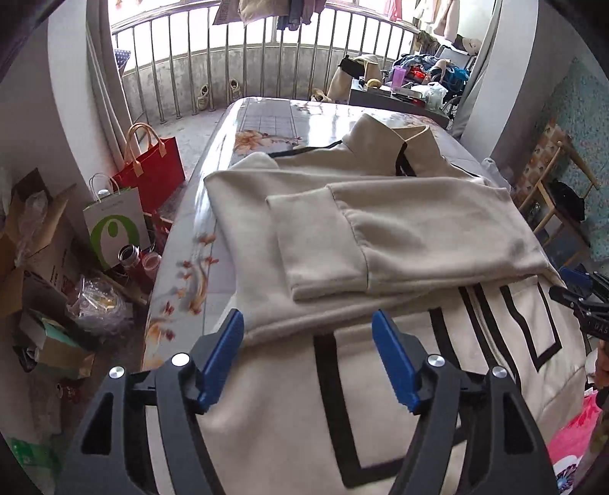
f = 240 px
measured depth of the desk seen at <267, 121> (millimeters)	407
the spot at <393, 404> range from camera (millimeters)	134
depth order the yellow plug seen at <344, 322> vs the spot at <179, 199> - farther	Not in this picture.
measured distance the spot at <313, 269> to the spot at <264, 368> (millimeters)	85
